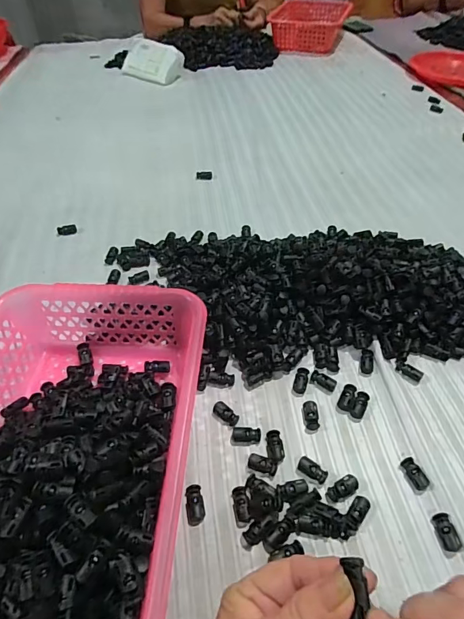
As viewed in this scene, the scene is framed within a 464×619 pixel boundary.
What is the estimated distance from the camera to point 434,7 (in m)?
1.327

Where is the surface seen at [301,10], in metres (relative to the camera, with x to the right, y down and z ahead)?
(0.203, -0.868, 1.166)

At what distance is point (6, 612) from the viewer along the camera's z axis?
26.3 cm

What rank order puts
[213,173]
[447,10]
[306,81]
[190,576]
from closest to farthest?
[190,576], [213,173], [306,81], [447,10]

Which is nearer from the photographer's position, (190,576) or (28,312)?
(190,576)

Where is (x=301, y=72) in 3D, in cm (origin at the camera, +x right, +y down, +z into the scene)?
(18.1, -61.2, 103.8)

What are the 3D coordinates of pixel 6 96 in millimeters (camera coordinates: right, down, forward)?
(-553, -522, 984)

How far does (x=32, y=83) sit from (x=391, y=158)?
0.931 metres

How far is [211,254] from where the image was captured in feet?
1.730

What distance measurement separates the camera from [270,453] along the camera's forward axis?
0.371 m

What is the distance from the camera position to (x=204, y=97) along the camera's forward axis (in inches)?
36.32

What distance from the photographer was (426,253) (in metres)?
0.501

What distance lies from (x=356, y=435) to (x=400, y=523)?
0.079m

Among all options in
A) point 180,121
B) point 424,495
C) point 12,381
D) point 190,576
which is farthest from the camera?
point 180,121

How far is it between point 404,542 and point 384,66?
3.566 feet

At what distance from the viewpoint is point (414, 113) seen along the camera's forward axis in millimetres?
834

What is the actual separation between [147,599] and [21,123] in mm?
949

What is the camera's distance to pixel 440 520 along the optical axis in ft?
1.082

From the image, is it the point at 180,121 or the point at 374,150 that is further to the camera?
the point at 180,121

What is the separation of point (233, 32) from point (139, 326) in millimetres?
1028

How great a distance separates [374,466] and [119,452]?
0.226 meters

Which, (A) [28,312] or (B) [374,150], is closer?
(A) [28,312]

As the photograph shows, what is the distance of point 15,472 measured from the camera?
301mm
